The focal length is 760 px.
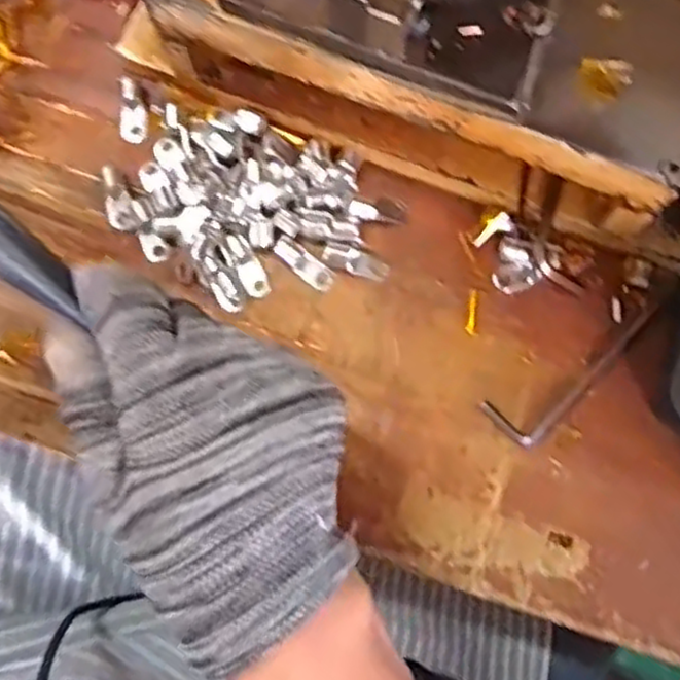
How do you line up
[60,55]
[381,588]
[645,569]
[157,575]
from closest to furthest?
[157,575] → [645,569] → [60,55] → [381,588]

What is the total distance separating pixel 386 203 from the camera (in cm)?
37.2

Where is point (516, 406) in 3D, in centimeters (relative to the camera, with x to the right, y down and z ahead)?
(8.3, 3.0, 36.0)

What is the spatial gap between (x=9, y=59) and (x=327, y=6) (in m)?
0.203

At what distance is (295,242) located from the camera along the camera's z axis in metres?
0.369

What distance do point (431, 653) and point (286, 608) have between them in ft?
0.994

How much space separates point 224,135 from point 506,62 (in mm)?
151

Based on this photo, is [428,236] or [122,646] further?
[122,646]

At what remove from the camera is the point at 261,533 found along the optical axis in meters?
0.234

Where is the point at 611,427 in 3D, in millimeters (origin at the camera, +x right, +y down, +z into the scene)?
(127, 40, 357)

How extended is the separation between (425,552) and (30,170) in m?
0.266

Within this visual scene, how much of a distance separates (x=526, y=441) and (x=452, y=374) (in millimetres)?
46

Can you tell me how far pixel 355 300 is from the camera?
37.0 centimetres

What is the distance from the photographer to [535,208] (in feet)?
1.200

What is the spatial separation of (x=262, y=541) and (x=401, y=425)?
13.7 cm

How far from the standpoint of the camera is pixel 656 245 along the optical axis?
36.2 centimetres

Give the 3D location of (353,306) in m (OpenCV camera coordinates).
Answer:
(0.007, -0.017, 0.370)

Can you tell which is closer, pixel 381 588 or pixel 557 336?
pixel 557 336

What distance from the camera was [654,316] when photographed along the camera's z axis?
36.5cm

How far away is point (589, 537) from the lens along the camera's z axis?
35.1cm

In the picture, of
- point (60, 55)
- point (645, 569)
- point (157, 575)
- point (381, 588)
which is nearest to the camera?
point (157, 575)

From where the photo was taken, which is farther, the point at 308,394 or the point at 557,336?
the point at 557,336

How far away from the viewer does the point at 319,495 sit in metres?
0.252
